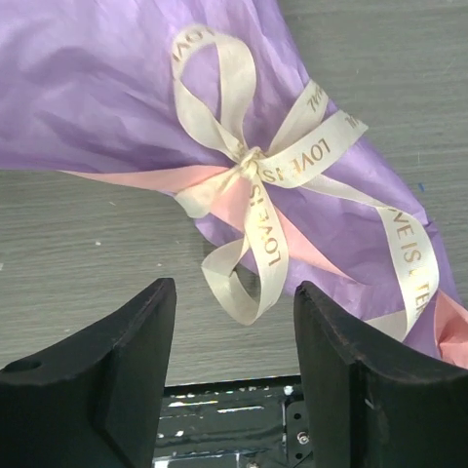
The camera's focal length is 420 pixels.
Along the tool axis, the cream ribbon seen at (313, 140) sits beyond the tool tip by 12.8 cm.
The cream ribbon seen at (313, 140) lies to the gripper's right.
